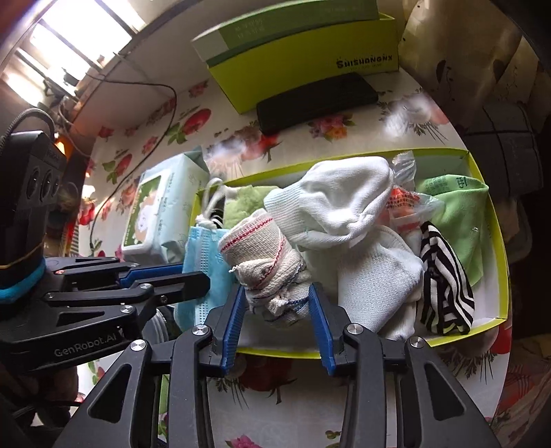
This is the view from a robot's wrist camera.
- how far is the rolled bandage at column 265, row 262 from the point at column 394, row 324 in real life
Answer in a sentence.
- As the crow flies, the point at column 394, row 324 to the rolled bandage at column 265, row 262 is 8.8 centimetres.
- Measure the straight-line distance from the point at column 345, row 201 to the point at column 362, row 305. Answer in a sentence.
- As the crow flies, the point at column 345, row 201 to the point at column 362, row 305 is 6.3 centimetres.
- Depth estimate for the rolled bandage at column 265, row 262, please. Answer in a sentence.
- Relative to the camera, the rolled bandage at column 265, row 262 sits at a depth of 12.5 centimetres.
